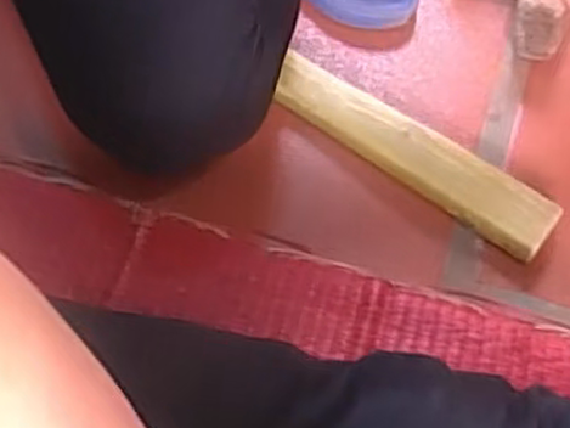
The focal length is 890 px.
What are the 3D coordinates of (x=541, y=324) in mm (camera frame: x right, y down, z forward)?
(157, 67, 537)

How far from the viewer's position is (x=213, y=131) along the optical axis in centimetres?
51.4

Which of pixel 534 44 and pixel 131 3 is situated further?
pixel 534 44

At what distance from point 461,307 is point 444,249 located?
42 mm

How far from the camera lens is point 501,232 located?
55.5 cm

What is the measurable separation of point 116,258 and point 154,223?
33mm

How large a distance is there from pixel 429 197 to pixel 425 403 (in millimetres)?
208

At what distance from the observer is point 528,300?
54.7cm

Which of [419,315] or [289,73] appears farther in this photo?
[289,73]

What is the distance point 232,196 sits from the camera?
0.580m

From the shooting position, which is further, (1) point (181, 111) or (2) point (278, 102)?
(2) point (278, 102)

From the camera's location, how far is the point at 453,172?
0.572 metres

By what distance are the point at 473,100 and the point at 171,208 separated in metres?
0.223

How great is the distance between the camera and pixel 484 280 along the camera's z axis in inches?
21.97

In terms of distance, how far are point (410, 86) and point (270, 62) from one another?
0.155m

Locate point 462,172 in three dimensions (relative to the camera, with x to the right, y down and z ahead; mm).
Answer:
(115, -27, 571)

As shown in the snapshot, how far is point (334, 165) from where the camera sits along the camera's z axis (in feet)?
1.940

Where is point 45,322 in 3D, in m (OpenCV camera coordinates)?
(-0.075, 0.034, 0.282)

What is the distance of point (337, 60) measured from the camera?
2.096ft

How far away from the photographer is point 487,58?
64.0 cm

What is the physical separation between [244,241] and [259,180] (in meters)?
0.045
